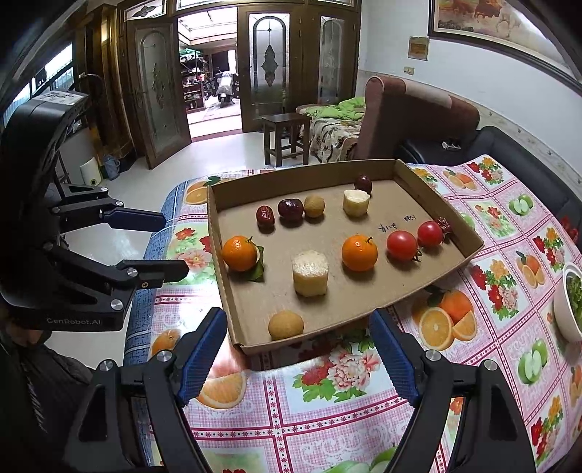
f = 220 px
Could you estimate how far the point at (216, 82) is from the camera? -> It's 141.6 inches away.
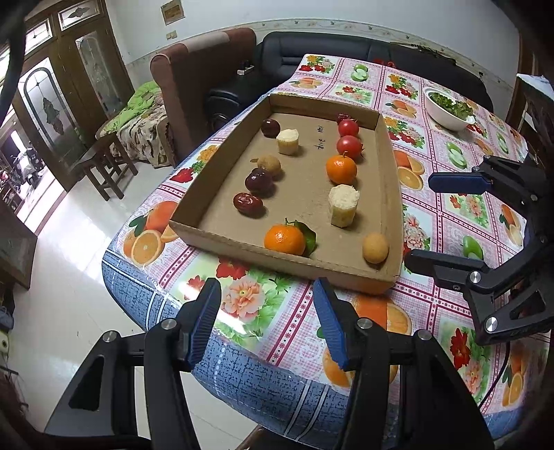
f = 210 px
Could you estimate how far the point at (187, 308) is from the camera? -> It's 3.4 inches away.
